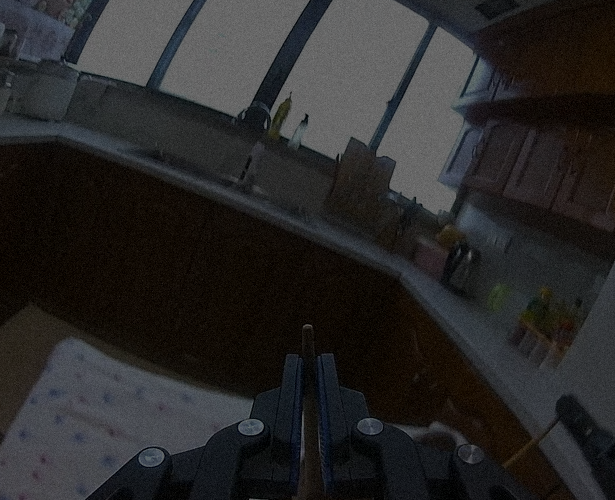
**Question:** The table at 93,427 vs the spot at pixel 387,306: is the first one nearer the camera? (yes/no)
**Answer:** Yes

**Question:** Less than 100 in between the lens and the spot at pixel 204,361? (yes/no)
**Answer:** Yes

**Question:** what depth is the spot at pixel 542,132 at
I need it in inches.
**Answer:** About 39.0 in

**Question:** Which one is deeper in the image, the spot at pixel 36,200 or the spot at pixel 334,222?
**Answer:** The spot at pixel 334,222

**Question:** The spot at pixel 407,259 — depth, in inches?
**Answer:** About 61.8 in

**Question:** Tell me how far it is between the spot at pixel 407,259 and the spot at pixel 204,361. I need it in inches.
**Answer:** About 41.9 in

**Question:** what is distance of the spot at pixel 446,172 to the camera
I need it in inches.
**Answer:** About 64.7 in

